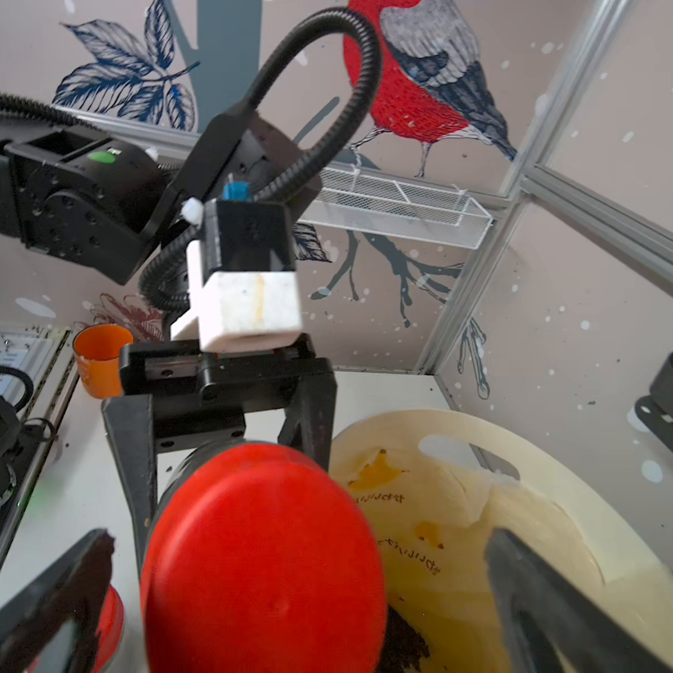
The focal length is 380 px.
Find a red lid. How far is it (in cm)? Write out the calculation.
Location: (262, 578)
Opposite edges: (146, 558), (379, 558)
Span in the image = 379 − 146 = 233 px
Real span ≈ 6.2 cm
Distance = focal length × real span ÷ span in the image = 380 × 6.2 ÷ 233 = 10.1 cm
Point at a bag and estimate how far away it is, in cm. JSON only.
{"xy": [434, 506], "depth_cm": 37.8}
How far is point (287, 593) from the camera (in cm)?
9.5
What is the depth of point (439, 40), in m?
0.531
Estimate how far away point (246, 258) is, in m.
0.135
